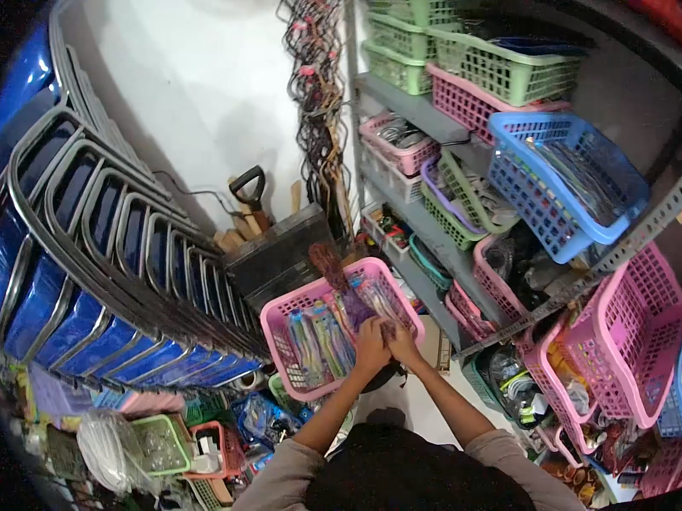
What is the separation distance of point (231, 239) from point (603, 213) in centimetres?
114.1

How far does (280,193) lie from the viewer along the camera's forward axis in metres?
1.156

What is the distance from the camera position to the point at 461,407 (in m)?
0.391

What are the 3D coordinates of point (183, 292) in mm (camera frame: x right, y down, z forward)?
(-396, 92, 563)

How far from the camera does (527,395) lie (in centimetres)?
79.4

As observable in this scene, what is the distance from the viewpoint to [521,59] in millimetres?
288

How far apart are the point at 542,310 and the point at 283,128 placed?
3.444 feet

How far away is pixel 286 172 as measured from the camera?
41.97 inches

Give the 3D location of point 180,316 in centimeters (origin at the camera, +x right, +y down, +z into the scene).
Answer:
(-36.1, 13.4, 49.2)

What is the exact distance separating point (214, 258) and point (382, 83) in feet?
2.755

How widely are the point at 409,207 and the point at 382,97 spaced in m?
0.458

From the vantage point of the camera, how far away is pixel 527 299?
2.048ft

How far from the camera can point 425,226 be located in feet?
3.237

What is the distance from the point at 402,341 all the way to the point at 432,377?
11.2 centimetres

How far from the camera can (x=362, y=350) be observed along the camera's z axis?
0.551 metres

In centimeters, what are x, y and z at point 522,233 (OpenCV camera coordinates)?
(60.7, -7.4, 72.3)

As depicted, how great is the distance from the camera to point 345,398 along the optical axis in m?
0.451
